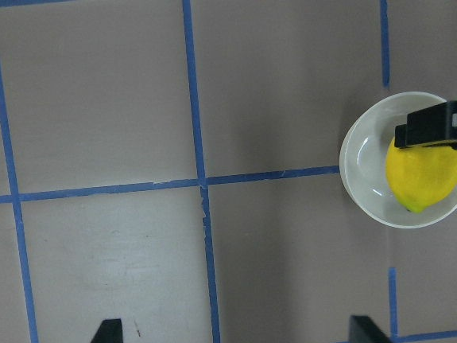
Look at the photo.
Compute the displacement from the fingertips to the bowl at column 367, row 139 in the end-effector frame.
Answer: 19.3 centimeters right, then 8.9 centimeters up, then 32.5 centimeters forward.
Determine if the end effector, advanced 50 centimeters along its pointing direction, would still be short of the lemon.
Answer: No.
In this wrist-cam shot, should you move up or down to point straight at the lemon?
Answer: Up.
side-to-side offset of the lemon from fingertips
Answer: 21.5 centimeters right.
